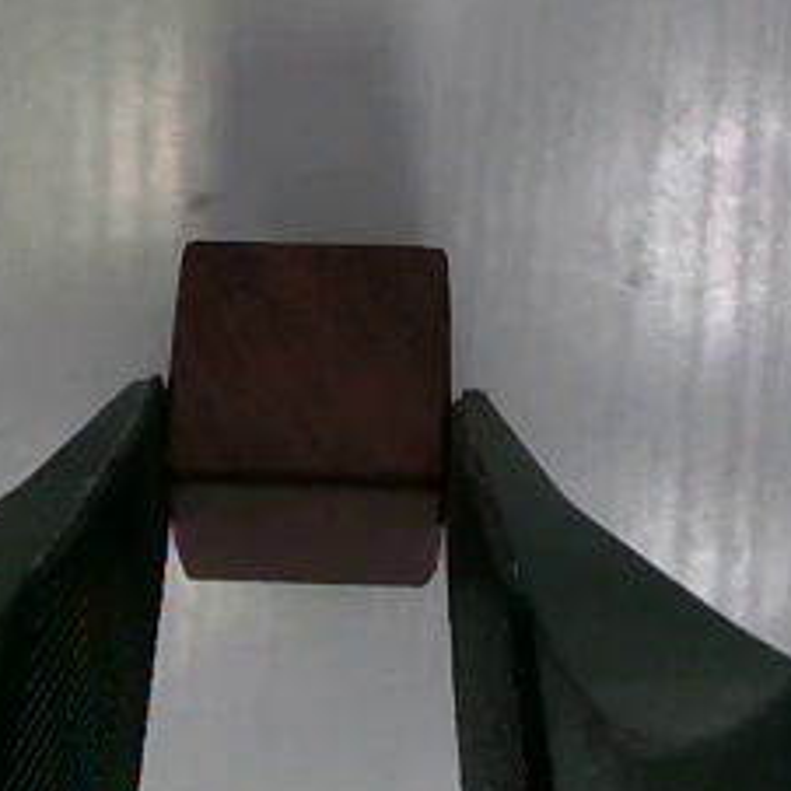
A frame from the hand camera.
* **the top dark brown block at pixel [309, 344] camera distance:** 147 millimeters
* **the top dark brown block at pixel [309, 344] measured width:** 29 millimeters
